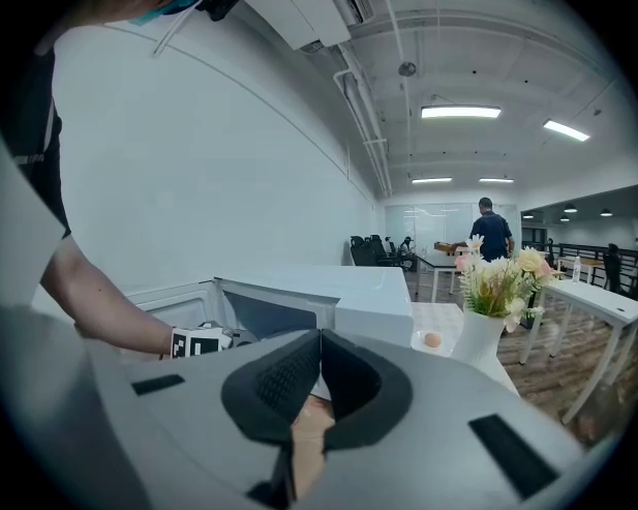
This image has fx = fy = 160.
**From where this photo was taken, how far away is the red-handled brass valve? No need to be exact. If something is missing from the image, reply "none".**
none

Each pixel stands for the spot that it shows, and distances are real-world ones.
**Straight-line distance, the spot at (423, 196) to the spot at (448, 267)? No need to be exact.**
Roughly 3.7m.

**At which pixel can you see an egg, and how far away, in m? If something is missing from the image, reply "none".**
(434, 341), 0.4m

